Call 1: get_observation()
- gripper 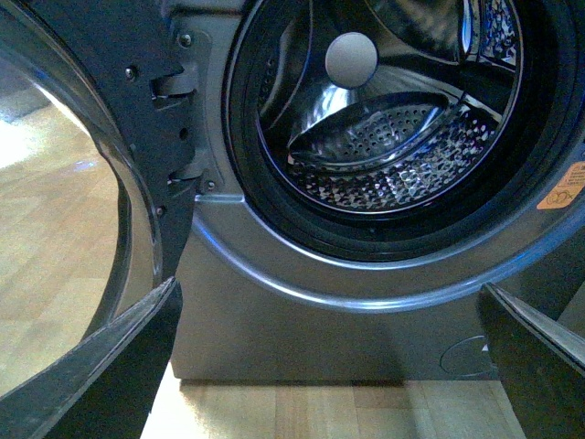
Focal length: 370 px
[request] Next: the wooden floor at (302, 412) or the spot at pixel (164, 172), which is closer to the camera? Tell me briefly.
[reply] Going with the spot at pixel (164, 172).
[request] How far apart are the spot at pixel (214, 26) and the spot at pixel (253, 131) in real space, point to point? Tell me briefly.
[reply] I get 0.104 metres.
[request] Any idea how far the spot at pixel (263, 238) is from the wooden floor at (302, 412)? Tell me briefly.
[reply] 0.349 metres or so.
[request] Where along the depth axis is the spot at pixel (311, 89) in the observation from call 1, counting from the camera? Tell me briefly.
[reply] Approximately 0.784 metres.
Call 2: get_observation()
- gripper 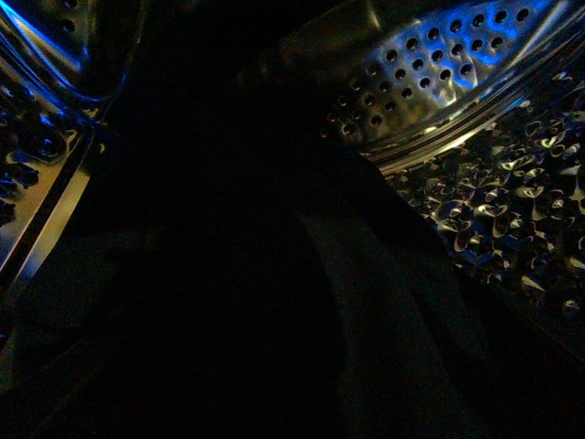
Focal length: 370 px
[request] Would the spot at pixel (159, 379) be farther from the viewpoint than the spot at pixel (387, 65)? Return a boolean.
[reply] False
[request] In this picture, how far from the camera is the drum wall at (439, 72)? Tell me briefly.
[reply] I'd estimate 0.337 metres.
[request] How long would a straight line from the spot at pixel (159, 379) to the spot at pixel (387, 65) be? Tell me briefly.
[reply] 0.339 metres or so.
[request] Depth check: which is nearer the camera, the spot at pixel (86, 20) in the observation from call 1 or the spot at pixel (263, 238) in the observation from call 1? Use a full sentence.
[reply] That would be the spot at pixel (86, 20) in the observation from call 1.
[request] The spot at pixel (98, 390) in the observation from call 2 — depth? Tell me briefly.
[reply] 0.066 metres.
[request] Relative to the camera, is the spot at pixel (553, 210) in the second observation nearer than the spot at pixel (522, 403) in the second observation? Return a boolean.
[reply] False
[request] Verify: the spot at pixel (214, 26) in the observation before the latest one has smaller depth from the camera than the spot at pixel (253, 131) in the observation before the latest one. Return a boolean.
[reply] True
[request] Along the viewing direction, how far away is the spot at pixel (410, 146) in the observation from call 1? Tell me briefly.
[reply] Somewhere near 0.813 metres.
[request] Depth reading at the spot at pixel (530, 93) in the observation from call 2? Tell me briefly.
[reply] Depth: 0.323 metres.
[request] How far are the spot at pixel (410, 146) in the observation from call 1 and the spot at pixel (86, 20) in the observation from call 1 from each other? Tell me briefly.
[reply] That's roughly 0.709 metres.
